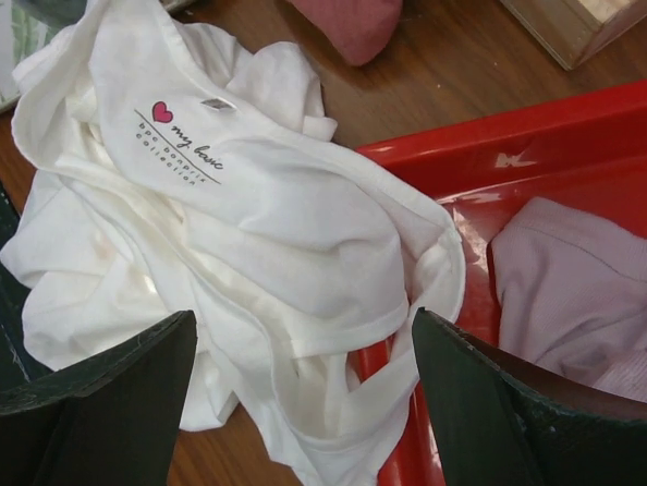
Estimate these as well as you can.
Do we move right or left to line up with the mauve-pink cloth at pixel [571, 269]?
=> right
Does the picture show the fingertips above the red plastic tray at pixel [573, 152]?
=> no
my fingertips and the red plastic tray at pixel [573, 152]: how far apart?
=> 185 millimeters
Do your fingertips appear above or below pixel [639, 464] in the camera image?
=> above
